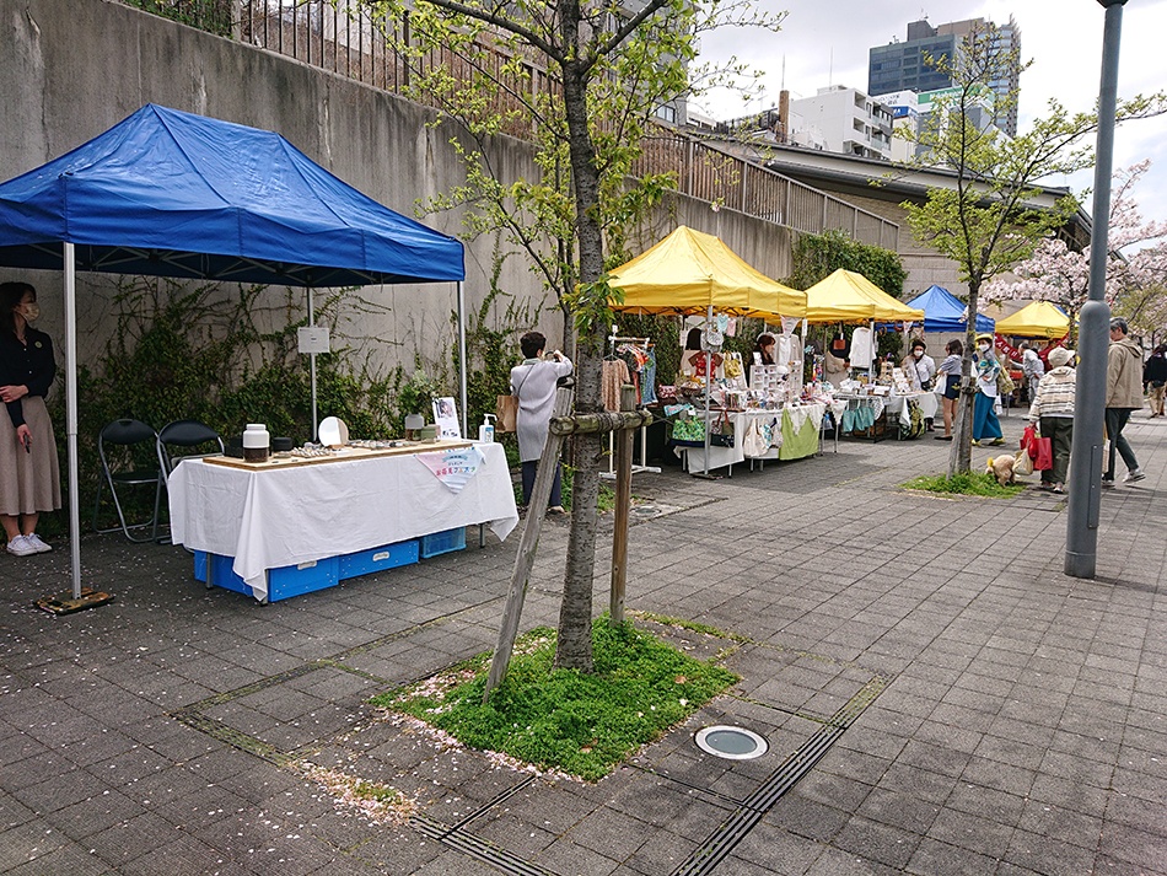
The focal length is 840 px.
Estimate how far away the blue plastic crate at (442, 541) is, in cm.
668.0
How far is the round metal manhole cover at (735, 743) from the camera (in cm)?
361.7
